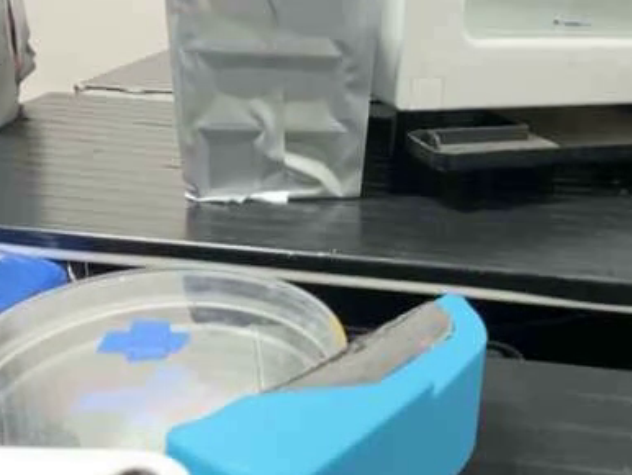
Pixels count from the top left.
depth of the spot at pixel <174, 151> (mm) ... 430
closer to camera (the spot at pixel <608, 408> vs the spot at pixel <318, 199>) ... spot at pixel <608, 408>
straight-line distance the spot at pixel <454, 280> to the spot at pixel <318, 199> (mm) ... 97
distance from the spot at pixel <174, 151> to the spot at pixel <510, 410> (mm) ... 295
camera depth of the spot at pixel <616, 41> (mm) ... 385
